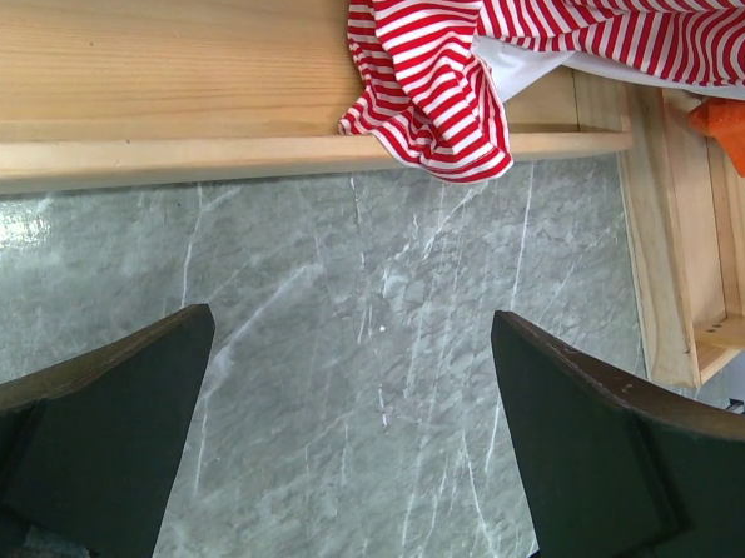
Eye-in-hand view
**Question:** How far should the hand move laterally to line up with the striped cloth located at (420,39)? (Unit: inches)
**Answer:** 1.3 right

**Question:** From the wrist camera view, how far is the orange garment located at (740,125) from the fingertips? (Unit: inches)
**Answer:** 13.7

